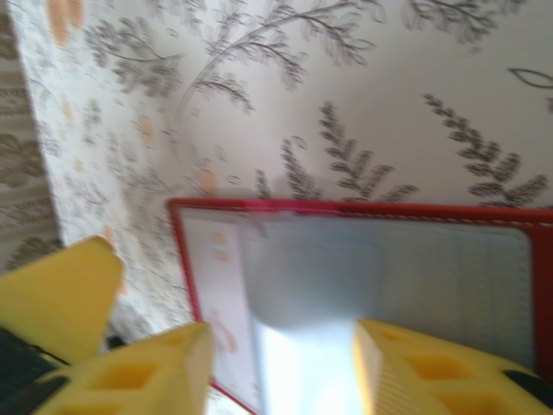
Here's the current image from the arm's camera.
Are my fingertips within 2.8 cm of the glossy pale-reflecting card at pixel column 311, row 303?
Yes
